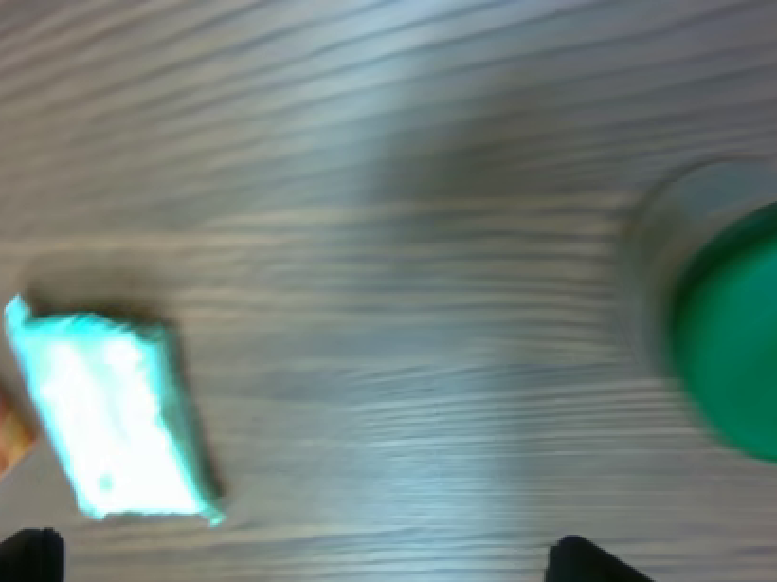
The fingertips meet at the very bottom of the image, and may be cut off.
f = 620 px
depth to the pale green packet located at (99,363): 269mm.
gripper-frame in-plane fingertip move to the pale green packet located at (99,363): 92mm left; 50mm down.
